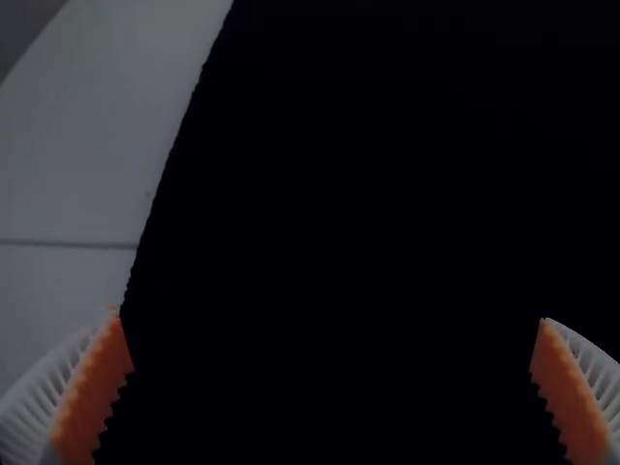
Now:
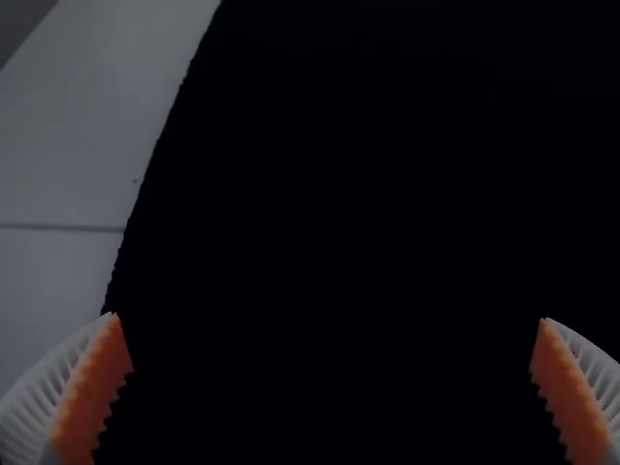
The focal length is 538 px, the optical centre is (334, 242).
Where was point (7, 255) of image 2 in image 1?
[14, 274]
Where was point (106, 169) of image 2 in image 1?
[116, 181]
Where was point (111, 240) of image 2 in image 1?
[124, 257]
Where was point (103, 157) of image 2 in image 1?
[113, 169]
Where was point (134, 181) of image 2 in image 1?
[146, 194]
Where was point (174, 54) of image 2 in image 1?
[185, 59]
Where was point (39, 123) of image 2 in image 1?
[45, 134]
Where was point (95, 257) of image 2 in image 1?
[107, 275]
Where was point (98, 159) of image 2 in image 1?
[108, 171]
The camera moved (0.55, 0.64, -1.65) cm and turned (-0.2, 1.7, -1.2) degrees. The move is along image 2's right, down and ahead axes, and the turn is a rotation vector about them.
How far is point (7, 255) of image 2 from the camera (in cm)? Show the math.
Same point in image 1: (14, 274)
Lens distortion: too large to triangulate
Estimated depth ≈ 30.8 cm
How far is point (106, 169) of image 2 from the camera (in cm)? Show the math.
Same point in image 1: (116, 181)
Lens distortion: too large to triangulate
Estimated depth ≈ 35.5 cm
